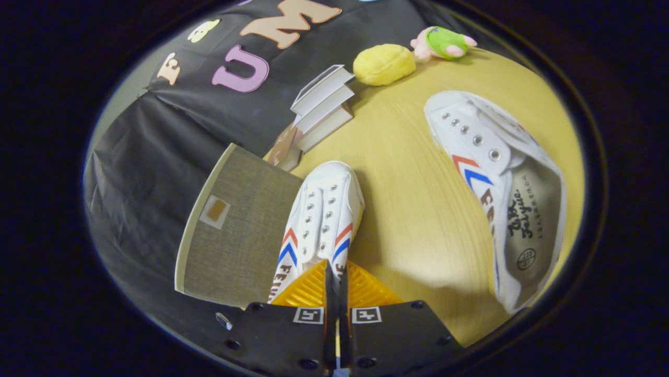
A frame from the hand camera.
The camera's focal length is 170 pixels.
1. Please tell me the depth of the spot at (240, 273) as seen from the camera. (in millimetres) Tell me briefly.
That's 174 mm.
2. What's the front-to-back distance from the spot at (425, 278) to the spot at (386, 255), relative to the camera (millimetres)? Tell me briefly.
40 mm farther.
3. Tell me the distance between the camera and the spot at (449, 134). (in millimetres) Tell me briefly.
Somewhere near 117 mm.
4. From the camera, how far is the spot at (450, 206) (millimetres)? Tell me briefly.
That's 136 mm.
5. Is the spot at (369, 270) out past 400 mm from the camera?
nope
